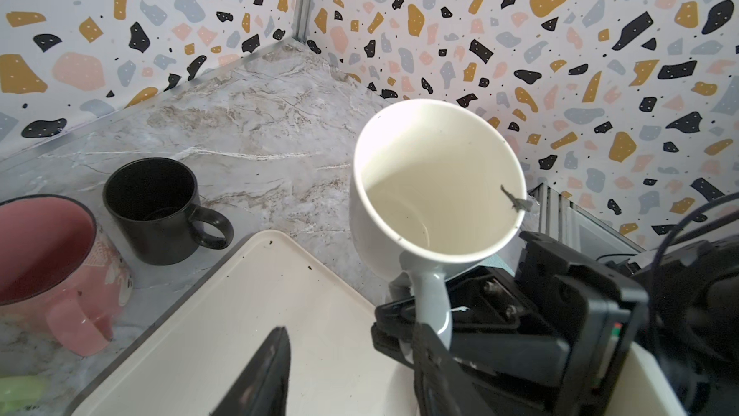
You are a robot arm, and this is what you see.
Tell me: right or left, which direction moves the gripper toward the handle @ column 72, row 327? -> left
Which lateral direction should the end effector move to get clear of the pink mug? -> right
Can you tell me whether moving the gripper 4 cm forward would bring its fingertips beyond the handle? (yes/no) -> no
